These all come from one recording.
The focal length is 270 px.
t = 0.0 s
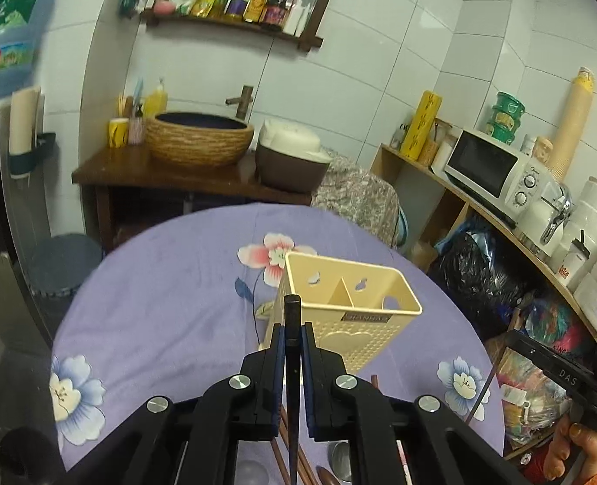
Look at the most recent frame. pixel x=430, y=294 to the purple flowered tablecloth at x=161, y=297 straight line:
56.6 cm
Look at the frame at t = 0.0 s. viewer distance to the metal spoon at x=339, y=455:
22.0 cm
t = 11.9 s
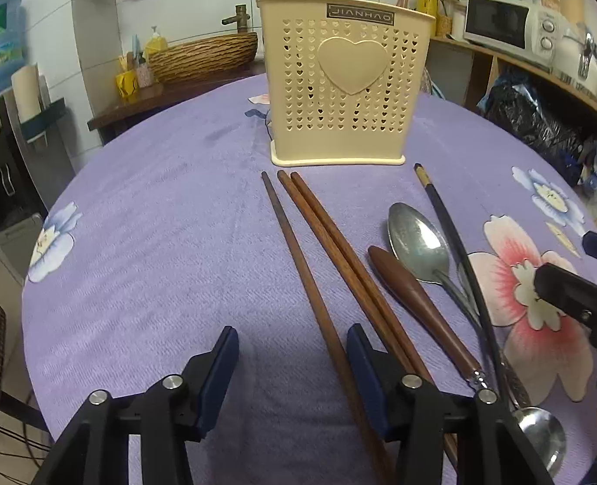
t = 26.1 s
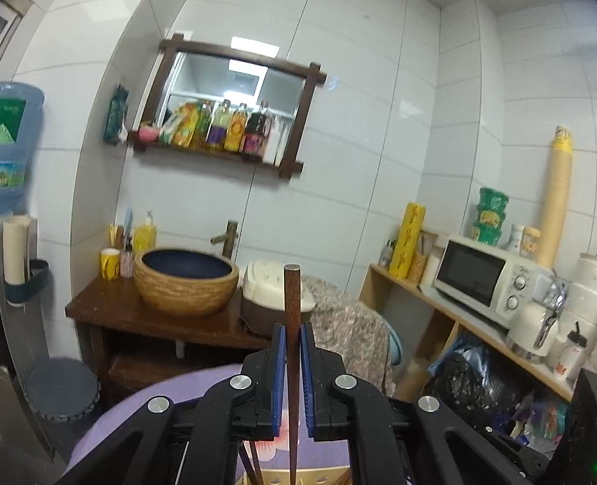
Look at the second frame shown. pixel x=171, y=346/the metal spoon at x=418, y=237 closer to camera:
pixel x=171, y=346
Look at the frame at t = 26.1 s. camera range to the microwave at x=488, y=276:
79.5 cm
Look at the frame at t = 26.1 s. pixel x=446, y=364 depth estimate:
73.1 cm
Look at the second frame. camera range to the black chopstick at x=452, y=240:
17.1 cm
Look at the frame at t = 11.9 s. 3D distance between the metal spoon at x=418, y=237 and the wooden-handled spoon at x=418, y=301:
4.4 cm
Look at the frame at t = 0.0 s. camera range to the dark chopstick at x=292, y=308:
11.6 cm
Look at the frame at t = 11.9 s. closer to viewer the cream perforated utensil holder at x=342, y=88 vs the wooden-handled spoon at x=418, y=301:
the wooden-handled spoon
